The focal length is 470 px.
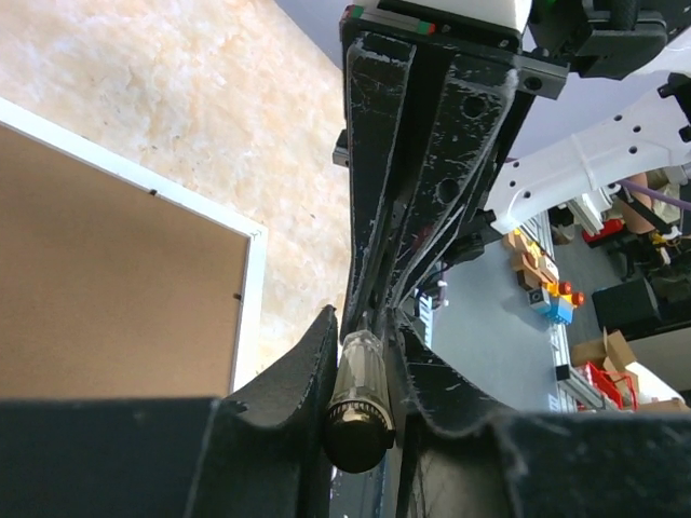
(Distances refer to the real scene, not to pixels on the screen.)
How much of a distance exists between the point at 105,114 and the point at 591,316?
4.052 metres

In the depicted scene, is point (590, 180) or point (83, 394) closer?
point (83, 394)

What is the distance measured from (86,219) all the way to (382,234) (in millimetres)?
240

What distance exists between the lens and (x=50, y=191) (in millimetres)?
312

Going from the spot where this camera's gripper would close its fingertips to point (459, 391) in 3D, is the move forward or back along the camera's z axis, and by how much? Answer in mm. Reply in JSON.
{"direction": "back", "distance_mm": 63}

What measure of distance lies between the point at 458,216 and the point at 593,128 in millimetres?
312

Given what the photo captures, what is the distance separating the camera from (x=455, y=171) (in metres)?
0.163

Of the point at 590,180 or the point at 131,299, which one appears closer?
the point at 131,299

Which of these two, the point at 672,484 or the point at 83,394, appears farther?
the point at 83,394

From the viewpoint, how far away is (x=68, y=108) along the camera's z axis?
1.193ft

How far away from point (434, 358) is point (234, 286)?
0.312 m

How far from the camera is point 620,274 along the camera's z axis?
499.9cm

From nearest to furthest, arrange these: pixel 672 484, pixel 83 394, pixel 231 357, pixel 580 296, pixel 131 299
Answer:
pixel 672 484 < pixel 83 394 < pixel 131 299 < pixel 231 357 < pixel 580 296

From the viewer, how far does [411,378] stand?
0.093 metres

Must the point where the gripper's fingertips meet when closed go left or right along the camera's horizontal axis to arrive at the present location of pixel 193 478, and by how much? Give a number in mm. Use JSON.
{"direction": "left", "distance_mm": 18}

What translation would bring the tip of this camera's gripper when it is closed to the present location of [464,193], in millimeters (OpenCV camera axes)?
(46, -47, 50)

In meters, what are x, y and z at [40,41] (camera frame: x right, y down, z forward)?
(-0.236, -0.169, 0.367)

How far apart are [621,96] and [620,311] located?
11.791 feet

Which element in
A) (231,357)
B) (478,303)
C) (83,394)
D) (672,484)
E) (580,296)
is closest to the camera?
(672,484)

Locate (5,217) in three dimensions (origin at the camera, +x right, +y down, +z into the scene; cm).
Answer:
(-20.6, -2.5, 28.9)

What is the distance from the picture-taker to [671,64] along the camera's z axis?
0.942ft

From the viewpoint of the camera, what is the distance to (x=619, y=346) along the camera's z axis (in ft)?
10.393

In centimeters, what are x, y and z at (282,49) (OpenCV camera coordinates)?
(-8.1, -27.0, 60.2)

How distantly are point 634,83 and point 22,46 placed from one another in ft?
2.510

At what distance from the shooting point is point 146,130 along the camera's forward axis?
0.409m

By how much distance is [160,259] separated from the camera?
1.159ft

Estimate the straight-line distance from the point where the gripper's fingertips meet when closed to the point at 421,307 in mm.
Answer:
471
